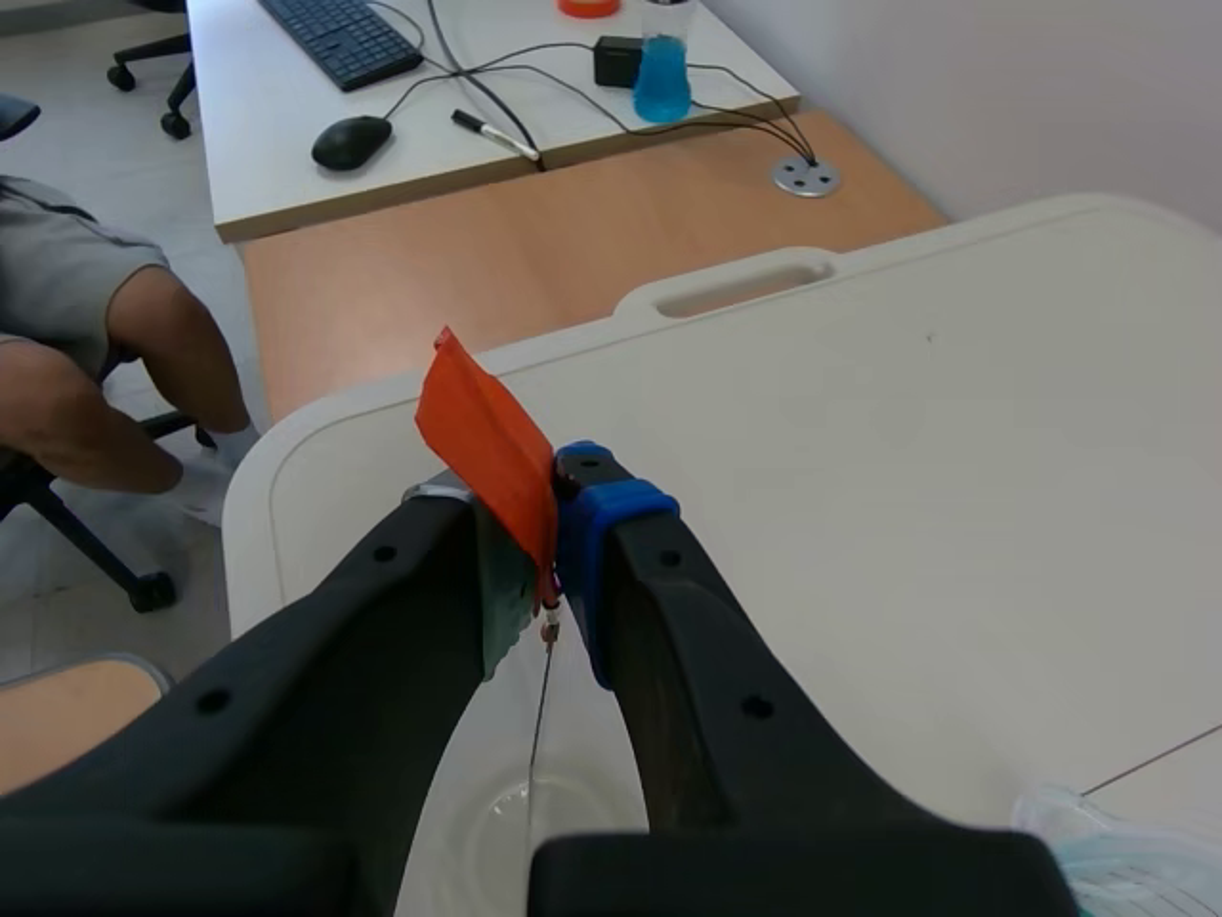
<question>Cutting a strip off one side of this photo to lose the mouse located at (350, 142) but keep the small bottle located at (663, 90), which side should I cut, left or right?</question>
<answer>Left.</answer>
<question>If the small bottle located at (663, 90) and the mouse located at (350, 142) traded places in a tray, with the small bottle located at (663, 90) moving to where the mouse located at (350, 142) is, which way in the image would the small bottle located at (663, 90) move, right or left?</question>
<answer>Left.</answer>
